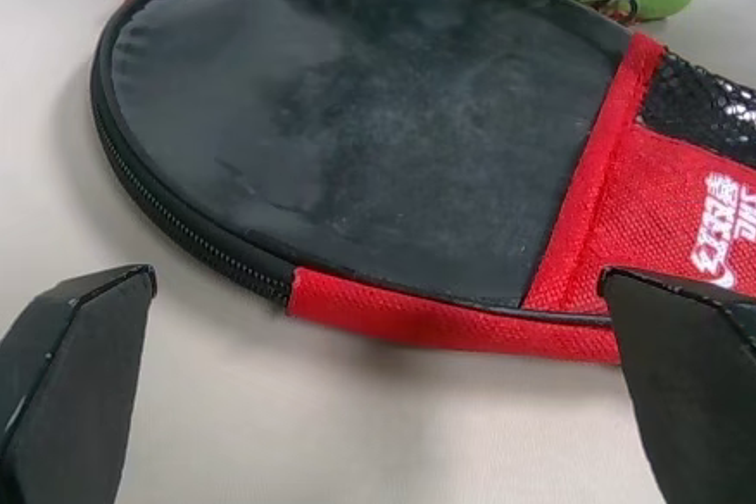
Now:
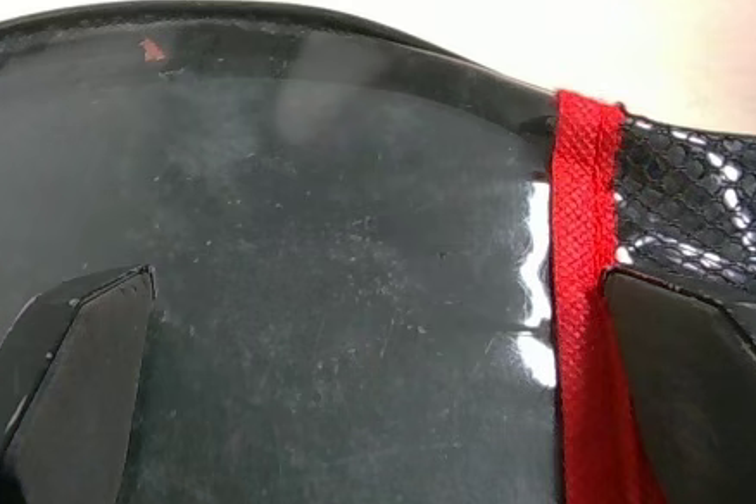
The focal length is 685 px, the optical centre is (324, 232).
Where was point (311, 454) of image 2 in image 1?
[444, 135]
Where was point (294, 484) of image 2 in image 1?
[433, 143]
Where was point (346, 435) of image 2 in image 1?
[463, 134]
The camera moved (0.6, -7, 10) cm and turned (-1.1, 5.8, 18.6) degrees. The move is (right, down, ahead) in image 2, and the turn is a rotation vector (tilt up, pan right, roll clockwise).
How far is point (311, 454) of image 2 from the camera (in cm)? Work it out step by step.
Match in image 1: (444, 135)
Lens distortion: small
With the camera's turn undone = (444, 135) rotated by (1.1, -5.8, -18.6) degrees = (336, 101)
Parallax in y = 101 - 454 = -353 px
Pixels from centre = 101 - 232 = -131 px
Depth = (focal length * move down - pixels from centre * move ahead) / parallax = (685 * (-7) - (-131) * 10) / (-353) = (-4795 - (-1310)) / (-353) = -3485 / (-353) = 9.9 cm
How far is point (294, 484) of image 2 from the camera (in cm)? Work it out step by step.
Match in image 1: (433, 143)
Lens distortion: small
With the camera's turn undone = (433, 143) rotated by (1.1, -5.8, -18.6) degrees = (328, 112)
Parallax in y = 112 - 484 = -372 px
Pixels from centre = 112 - 232 = -120 px
Depth = (focal length * move down - pixels from centre * move ahead) / parallax = (685 * (-7) - (-120) * 10) / (-372) = (-4795 - (-1200)) / (-372) = -3595 / (-372) = 9.7 cm
